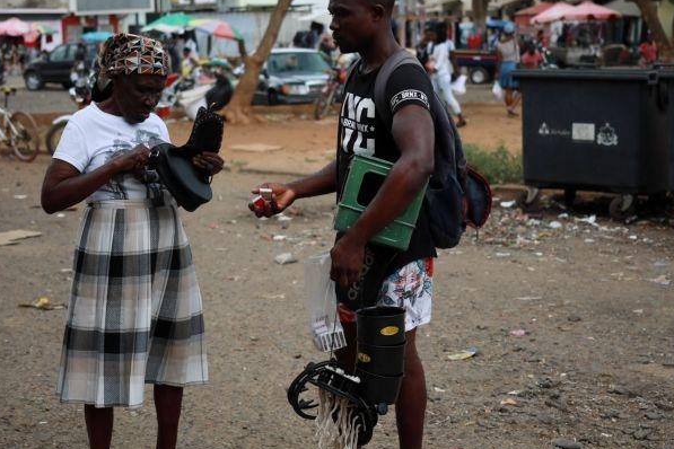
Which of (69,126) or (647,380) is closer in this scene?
(69,126)

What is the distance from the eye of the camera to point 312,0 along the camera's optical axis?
6233cm

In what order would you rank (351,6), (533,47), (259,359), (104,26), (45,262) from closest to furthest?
(351,6) → (259,359) → (45,262) → (533,47) → (104,26)

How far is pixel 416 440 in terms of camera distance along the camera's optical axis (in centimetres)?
403

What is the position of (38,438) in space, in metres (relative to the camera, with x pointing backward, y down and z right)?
(-4.90, 0.87, -1.21)

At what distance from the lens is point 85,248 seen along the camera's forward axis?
3.88 m

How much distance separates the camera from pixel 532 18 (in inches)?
1674

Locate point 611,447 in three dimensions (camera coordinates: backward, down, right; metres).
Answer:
(-4.76, 0.87, 1.07)

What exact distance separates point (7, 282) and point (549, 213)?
4.82 metres

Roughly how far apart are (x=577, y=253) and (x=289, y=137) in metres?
10.5

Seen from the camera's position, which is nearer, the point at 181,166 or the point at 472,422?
the point at 181,166

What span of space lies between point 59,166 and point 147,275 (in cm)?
45

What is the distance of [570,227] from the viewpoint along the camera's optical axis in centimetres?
997

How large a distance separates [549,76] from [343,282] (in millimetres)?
7112

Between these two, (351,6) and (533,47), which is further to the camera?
(533,47)

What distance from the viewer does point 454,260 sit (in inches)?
346

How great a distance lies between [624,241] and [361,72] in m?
5.88

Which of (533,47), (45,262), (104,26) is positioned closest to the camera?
(45,262)

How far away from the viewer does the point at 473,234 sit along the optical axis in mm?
9809

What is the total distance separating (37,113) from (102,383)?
21.7 m

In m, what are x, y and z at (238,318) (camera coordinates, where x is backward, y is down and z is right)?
(-7.03, 0.55, -0.57)

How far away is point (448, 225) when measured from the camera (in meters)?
3.82

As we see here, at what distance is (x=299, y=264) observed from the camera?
344 inches
